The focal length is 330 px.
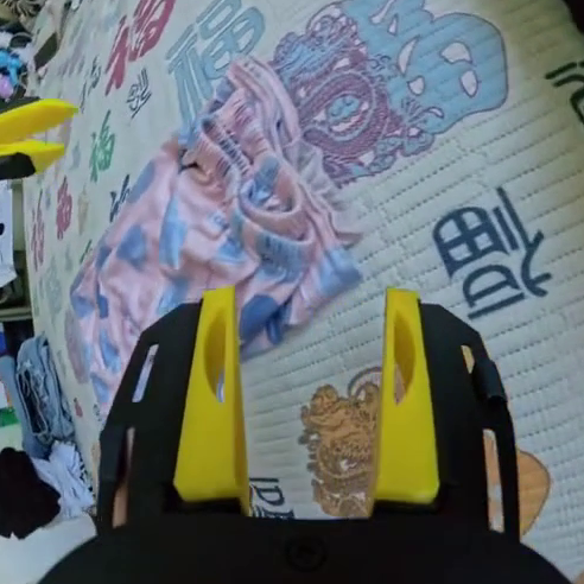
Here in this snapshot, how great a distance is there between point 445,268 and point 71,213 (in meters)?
0.608

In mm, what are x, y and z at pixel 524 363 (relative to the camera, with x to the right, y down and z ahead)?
(125, 39, 150)

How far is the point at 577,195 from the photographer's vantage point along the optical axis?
0.130 meters

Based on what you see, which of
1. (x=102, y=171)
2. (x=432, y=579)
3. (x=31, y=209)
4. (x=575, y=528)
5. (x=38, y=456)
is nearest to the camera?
(x=432, y=579)

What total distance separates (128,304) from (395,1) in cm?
39.7

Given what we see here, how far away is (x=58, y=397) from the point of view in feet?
2.163

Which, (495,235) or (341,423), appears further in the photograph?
(341,423)

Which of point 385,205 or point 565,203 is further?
point 385,205

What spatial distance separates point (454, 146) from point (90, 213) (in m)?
0.496

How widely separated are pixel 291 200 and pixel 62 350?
25.94 inches

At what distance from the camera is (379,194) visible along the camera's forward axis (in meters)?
0.194

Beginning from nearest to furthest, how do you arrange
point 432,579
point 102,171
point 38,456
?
point 432,579 → point 102,171 → point 38,456

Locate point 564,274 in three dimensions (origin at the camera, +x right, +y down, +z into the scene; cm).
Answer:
(14.1, -1.0, 13.7)

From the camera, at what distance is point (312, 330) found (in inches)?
9.01

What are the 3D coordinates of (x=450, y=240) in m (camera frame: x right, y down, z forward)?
(0.088, -0.029, 0.172)

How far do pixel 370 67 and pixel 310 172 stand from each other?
84mm

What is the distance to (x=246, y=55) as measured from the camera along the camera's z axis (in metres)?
0.250

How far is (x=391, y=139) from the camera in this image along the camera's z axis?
0.186m

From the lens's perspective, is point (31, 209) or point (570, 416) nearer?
point (570, 416)

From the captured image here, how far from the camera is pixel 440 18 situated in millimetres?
159

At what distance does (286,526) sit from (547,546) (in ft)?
0.732

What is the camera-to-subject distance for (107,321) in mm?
428

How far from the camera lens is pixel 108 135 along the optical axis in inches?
16.17
